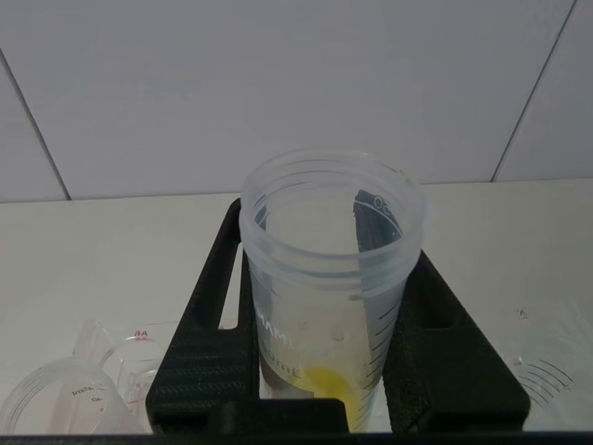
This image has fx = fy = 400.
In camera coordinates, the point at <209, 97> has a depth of 31 cm.
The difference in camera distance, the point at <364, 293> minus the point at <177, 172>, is -27 cm.
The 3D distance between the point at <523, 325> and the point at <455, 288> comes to 5 cm.
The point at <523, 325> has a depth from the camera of 29 cm.
